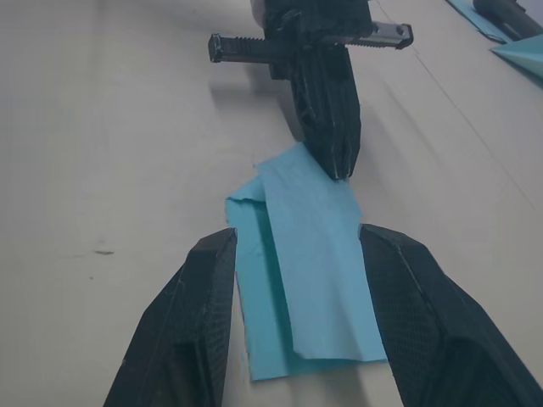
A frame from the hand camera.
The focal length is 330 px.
What's the depth of the spot at (439, 86) in this frame?
=> Maybe 30.8 cm.
How far is the spot at (131, 366) from where the picture was taken?
=> Depth: 5.6 cm.
Depth of the spot at (181, 371) from the viewer?
=> 6.0 cm.
